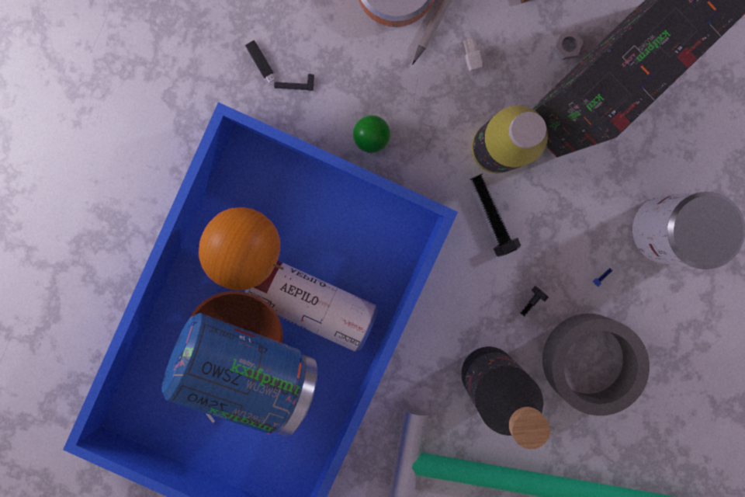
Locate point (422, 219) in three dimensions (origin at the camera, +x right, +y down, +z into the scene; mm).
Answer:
(54, -31, 848)

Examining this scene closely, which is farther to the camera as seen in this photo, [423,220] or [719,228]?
[423,220]

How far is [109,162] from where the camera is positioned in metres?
0.848

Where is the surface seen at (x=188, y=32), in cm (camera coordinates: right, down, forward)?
(-19.8, -23.2, 84.3)

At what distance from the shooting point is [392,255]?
0.849 m

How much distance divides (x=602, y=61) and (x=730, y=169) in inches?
11.76

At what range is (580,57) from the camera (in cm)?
84.4

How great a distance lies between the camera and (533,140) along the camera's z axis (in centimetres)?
67.6

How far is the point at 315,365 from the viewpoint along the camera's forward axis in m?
0.756

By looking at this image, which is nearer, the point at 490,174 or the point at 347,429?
the point at 347,429

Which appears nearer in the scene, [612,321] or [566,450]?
[612,321]

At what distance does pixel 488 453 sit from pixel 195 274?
375mm

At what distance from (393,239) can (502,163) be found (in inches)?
6.49

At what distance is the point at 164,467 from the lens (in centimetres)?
82.4

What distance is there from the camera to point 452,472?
0.835 meters

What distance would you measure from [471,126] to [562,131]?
0.122 metres

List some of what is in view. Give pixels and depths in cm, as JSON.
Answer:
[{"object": "can", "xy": [317, 306], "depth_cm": 79.8}]

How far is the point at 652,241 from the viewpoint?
2.595 feet
